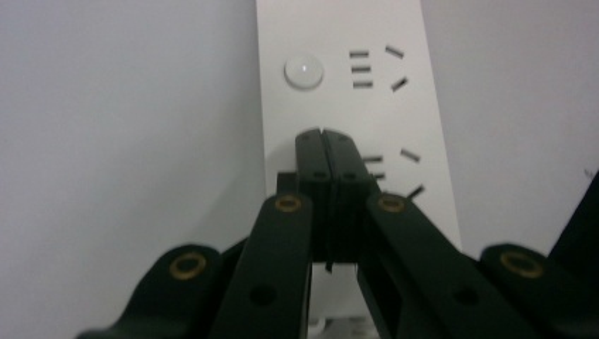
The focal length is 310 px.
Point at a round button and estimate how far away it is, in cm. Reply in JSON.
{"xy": [304, 71], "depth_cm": 11.6}
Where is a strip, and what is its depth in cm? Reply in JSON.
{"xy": [353, 106], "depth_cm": 11.5}
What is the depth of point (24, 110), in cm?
14.1
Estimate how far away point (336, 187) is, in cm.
7.9
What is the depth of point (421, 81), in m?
0.119
